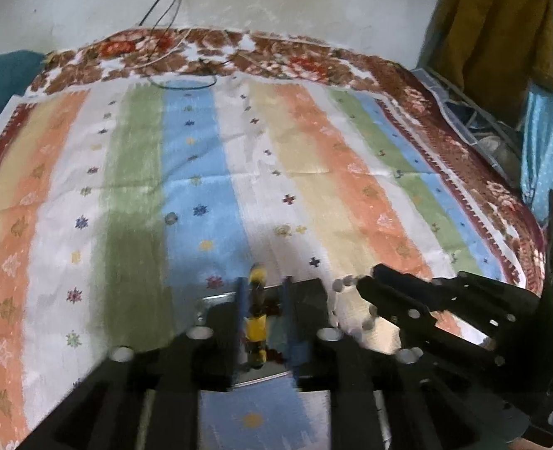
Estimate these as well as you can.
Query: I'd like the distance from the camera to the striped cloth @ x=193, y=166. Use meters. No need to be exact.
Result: 0.41
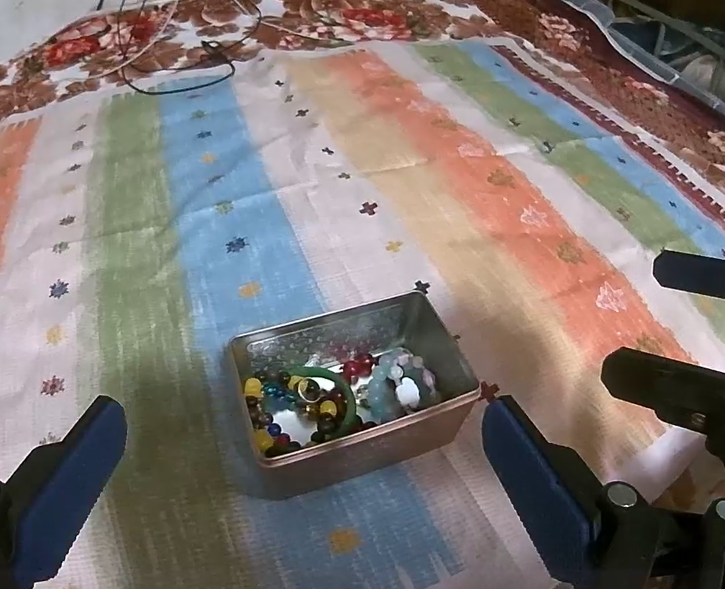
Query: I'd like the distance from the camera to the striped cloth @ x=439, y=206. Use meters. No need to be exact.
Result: 0.47
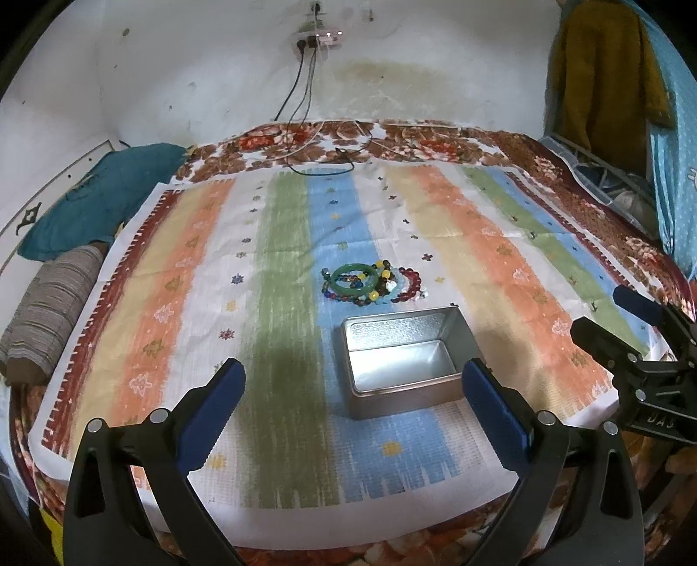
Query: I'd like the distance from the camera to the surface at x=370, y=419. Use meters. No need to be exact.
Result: 0.27
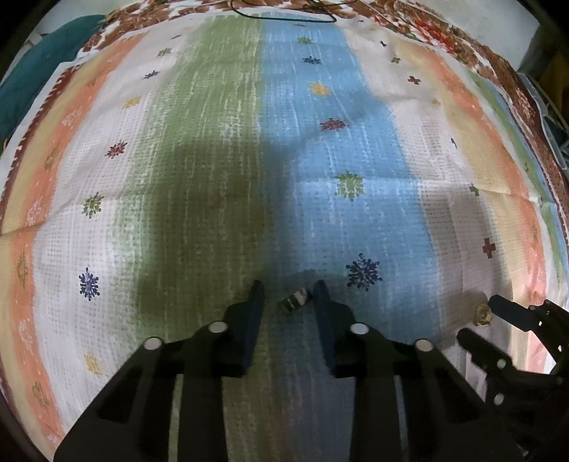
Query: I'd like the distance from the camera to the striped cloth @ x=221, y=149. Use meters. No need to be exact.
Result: 0.14
